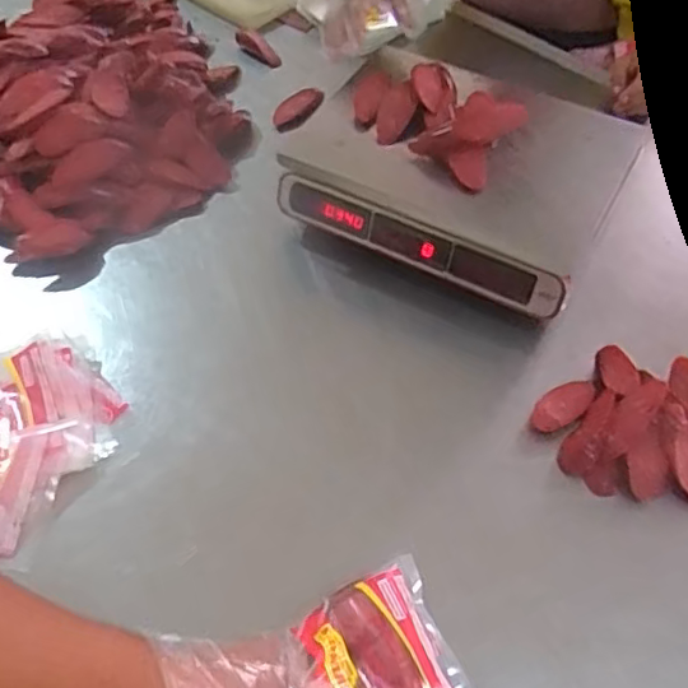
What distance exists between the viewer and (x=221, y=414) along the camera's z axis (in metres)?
0.728

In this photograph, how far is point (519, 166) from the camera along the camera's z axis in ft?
2.530

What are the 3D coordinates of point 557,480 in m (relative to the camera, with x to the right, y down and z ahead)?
(0.202, 0.130, 0.682)

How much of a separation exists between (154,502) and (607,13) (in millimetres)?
979

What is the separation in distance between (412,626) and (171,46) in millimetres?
825

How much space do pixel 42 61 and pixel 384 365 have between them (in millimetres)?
580

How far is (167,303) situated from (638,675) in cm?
58.4

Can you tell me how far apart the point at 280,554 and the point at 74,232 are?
45.2cm

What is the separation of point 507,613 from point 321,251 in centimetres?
44.9

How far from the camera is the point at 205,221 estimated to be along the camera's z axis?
89.4cm

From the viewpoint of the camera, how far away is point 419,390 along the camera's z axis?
2.470 feet

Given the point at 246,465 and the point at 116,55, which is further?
the point at 116,55

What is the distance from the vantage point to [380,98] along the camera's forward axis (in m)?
0.835

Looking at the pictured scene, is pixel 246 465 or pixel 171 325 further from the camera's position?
pixel 171 325

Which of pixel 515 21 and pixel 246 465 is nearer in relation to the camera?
pixel 246 465

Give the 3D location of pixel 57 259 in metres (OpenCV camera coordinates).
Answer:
(-0.329, -0.098, 0.830)

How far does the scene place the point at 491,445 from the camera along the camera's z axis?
2.318ft

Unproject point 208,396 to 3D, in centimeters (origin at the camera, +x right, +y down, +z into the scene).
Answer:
(-13.9, 5.4, 73.9)

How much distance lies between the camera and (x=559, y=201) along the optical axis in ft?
2.489

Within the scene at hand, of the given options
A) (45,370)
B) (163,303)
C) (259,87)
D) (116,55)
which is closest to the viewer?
(45,370)

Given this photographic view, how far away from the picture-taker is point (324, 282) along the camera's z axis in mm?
849

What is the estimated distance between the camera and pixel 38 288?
0.823 m

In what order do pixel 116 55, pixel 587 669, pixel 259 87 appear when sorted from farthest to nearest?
pixel 259 87, pixel 116 55, pixel 587 669
